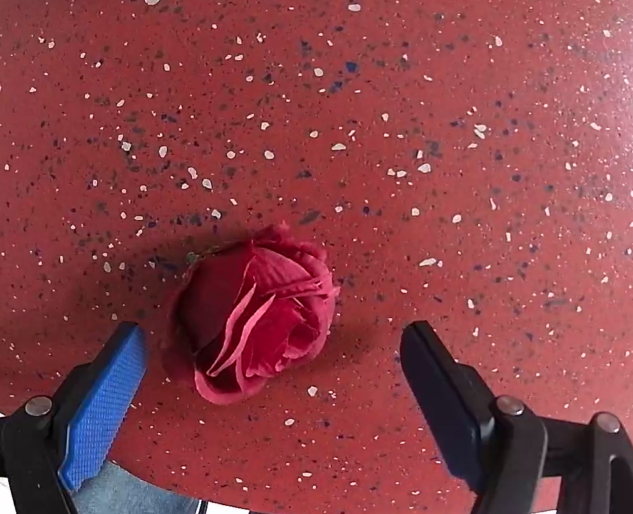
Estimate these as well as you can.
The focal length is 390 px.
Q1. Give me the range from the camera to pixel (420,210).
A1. Approximately 12.3cm.

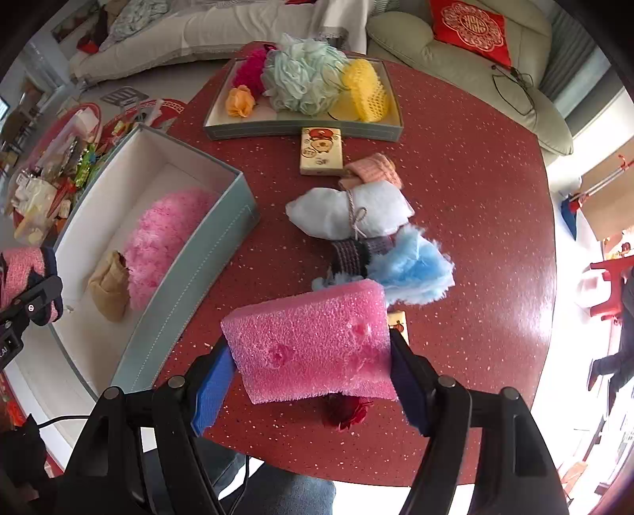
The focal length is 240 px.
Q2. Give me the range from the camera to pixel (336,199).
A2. Approximately 22.6cm.

